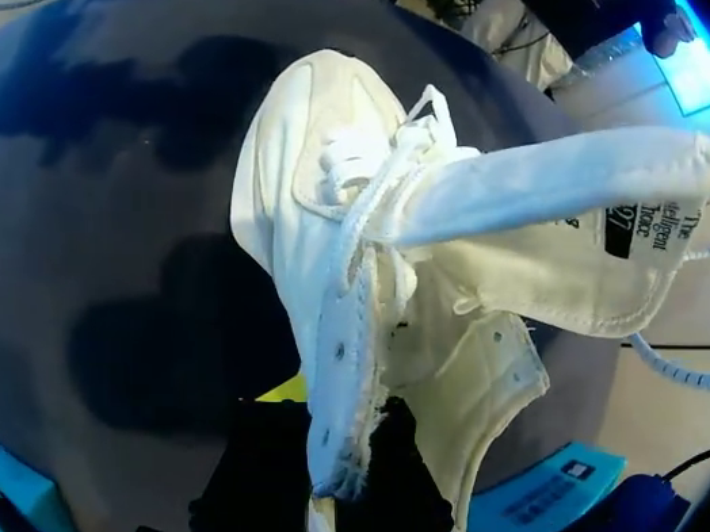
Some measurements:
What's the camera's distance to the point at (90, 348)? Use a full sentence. Seen from the camera, the point at (90, 348) lies at a depth of 0.139 metres.
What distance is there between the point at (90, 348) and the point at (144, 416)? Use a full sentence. Taking depth into account, the point at (90, 348) and the point at (144, 416) are 0.067 metres apart.
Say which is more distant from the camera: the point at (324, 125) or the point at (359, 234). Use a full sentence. Out of the point at (324, 125) and the point at (359, 234), the one further from the camera is the point at (324, 125).
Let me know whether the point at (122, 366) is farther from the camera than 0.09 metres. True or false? true
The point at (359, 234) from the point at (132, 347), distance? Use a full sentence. Measured in 3D, the distance from the point at (359, 234) to the point at (132, 347) is 0.192 metres.
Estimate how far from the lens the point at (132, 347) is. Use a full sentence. From the viewpoint of this photo, the point at (132, 347) is 0.153 metres away.
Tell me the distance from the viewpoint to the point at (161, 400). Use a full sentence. The point at (161, 400) appears at a camera distance of 0.157 metres.
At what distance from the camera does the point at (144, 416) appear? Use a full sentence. The estimated depth of the point at (144, 416) from the camera is 0.150 metres.
